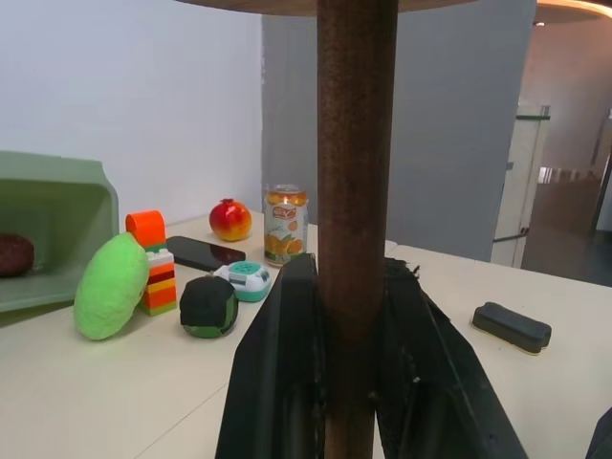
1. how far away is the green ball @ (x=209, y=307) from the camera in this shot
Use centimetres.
I'd estimate 36.3 cm.
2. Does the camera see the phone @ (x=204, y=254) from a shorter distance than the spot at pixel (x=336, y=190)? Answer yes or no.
no
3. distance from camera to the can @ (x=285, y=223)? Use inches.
That's 21.2 in.
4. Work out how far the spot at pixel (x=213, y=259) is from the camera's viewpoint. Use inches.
Maybe 21.9 in.
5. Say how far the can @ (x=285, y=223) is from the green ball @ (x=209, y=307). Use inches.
About 8.1 in apart.
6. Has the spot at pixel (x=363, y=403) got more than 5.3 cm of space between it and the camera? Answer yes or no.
yes
